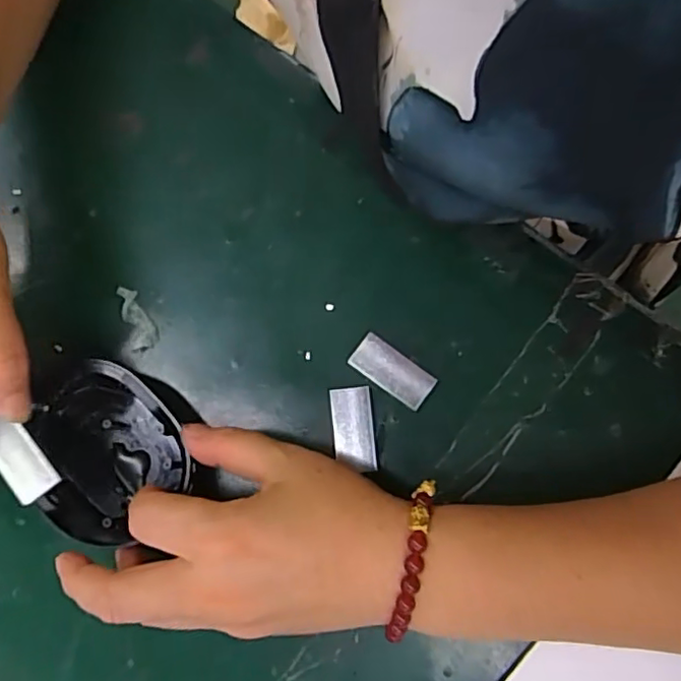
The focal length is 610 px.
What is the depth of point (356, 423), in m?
0.300
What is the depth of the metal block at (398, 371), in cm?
30.7
